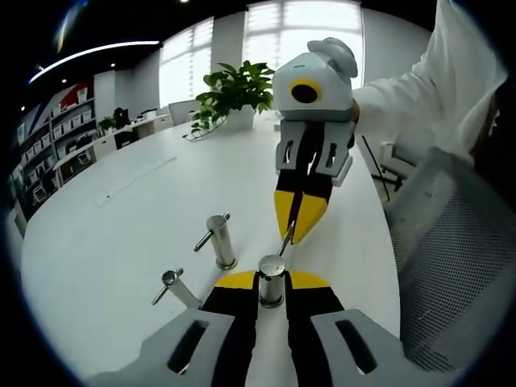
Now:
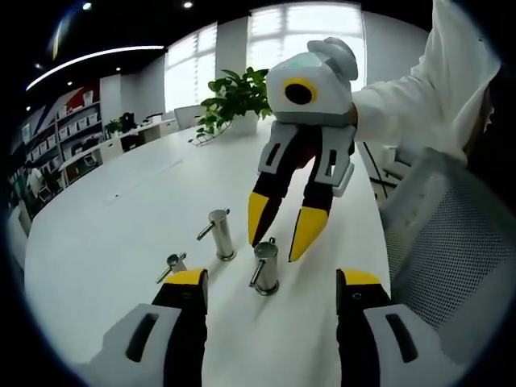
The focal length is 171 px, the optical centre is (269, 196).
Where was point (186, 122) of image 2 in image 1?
[181, 117]
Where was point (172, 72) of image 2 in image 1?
[167, 67]
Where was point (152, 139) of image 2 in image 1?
[146, 135]
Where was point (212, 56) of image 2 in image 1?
[208, 51]
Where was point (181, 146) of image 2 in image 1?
[175, 142]
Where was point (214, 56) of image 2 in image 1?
[209, 51]
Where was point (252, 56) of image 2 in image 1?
[249, 50]
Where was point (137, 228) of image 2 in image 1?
[130, 232]
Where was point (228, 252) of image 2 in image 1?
[229, 261]
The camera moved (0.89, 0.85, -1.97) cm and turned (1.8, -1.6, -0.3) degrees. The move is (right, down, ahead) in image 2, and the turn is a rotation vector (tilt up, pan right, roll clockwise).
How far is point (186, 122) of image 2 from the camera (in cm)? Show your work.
Match in image 1: (181, 117)
Lens distortion: too large to triangulate
Depth by eye ≈ 141.0 cm
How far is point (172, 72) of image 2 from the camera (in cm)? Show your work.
Match in image 1: (167, 67)
Lens distortion: too large to triangulate
Depth by eye ≈ 268.4 cm
